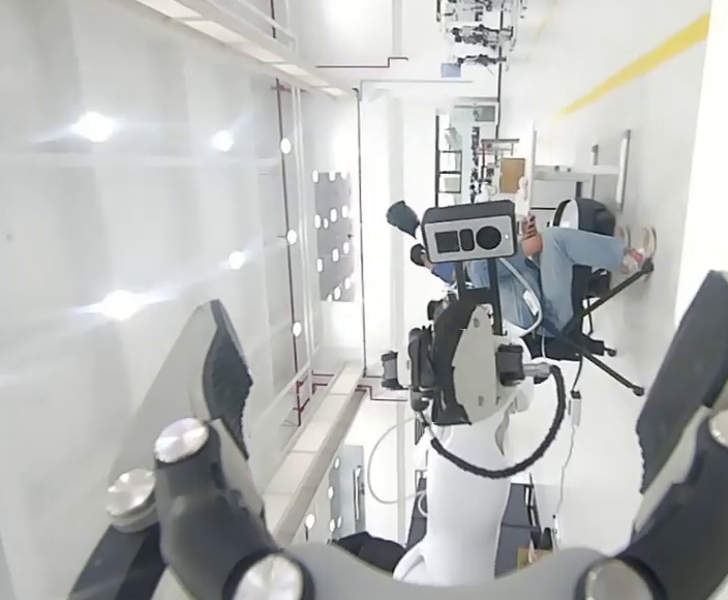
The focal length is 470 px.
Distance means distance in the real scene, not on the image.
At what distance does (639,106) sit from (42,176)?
4.843 metres

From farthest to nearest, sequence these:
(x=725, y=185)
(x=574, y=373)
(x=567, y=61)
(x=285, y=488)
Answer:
1. (x=285, y=488)
2. (x=567, y=61)
3. (x=574, y=373)
4. (x=725, y=185)

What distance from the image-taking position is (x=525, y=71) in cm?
590.9

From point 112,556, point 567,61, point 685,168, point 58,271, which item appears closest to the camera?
point 112,556

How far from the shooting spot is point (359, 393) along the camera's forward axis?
7.566 metres

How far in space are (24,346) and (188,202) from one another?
226.7cm

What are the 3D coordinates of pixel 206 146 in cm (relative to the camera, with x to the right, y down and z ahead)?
(-192.2, -198.4, 620.5)

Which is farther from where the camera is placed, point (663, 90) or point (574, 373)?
point (574, 373)

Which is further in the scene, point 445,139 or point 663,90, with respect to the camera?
point 445,139

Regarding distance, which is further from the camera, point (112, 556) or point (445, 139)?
point (445, 139)

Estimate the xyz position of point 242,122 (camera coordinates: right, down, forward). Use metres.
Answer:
(-1.630, -2.529, 6.753)

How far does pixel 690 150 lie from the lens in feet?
5.724

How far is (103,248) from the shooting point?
5053 millimetres

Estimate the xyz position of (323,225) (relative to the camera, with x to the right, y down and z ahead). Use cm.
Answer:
(-57.5, -125.5, 771.9)

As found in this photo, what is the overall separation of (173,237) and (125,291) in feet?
2.764

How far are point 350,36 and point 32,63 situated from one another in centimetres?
425.2

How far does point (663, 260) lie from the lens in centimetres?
200.6

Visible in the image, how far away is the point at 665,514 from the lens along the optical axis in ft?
0.193

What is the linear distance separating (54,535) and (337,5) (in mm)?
7322

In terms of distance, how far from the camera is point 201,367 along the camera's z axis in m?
0.104

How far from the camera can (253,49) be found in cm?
647.6

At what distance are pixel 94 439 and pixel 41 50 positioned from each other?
357.3cm

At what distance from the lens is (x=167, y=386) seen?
10.3cm
